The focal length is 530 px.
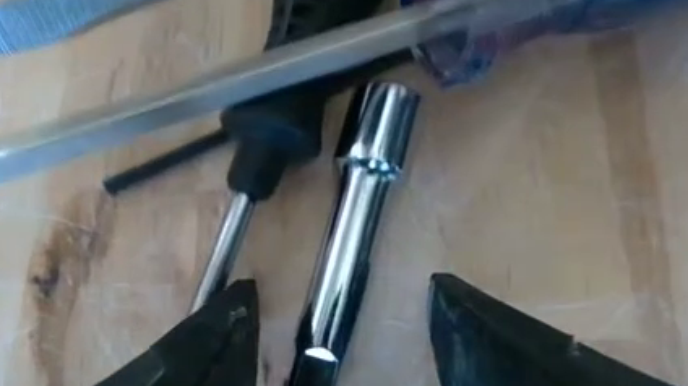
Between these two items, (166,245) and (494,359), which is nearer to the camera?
(494,359)

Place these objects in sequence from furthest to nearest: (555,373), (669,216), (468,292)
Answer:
(669,216), (468,292), (555,373)

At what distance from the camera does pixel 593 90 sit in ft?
0.441

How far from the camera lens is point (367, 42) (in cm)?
10.7

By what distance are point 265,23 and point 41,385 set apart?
0.331ft

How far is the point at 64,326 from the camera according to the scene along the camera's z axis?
106 mm

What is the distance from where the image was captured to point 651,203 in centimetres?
12.4

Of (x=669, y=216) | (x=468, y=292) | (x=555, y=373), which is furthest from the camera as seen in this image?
(x=669, y=216)

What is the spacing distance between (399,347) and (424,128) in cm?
5.1

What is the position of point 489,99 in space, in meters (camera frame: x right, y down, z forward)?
(0.034, -0.022, 0.132)

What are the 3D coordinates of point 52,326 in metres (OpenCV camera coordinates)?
(-0.063, 0.029, 0.106)

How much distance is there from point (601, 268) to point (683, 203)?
1.00 inches

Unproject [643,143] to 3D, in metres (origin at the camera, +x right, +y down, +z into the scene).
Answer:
(0.069, -0.011, 0.130)

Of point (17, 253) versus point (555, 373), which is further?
point (17, 253)

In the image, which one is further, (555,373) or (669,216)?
(669,216)

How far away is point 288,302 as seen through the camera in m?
0.111

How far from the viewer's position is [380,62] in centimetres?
12.7

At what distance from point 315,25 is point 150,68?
0.156 feet

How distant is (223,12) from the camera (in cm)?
13.9

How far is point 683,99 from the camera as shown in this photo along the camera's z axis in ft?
0.442

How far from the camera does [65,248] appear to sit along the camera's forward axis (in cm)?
11.2

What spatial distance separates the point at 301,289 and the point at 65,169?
0.208 feet
